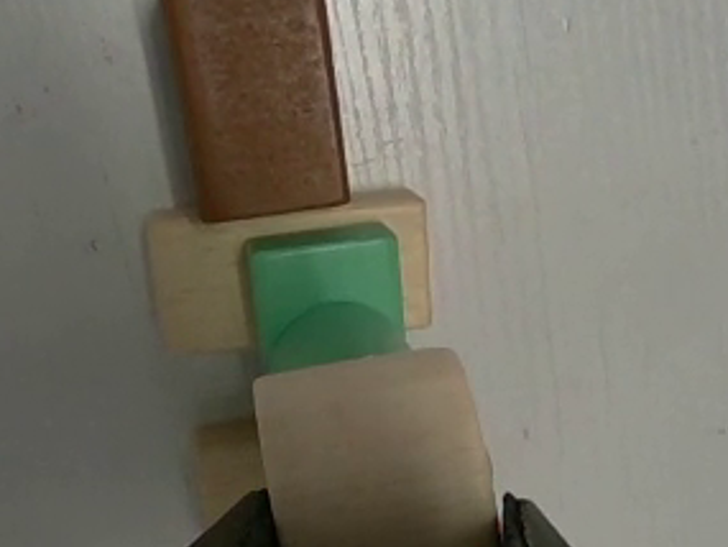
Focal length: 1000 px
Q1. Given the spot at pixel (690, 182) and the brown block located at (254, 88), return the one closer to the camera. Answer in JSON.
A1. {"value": "brown block located at (254, 88)"}

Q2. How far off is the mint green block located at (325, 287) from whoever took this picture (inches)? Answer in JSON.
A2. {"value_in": 8}

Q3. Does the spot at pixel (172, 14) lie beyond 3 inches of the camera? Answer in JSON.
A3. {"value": true}

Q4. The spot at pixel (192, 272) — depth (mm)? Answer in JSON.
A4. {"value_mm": 214}

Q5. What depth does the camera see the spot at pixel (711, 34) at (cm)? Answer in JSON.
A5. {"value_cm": 24}

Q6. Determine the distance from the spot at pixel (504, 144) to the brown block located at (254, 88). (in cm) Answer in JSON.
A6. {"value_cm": 7}

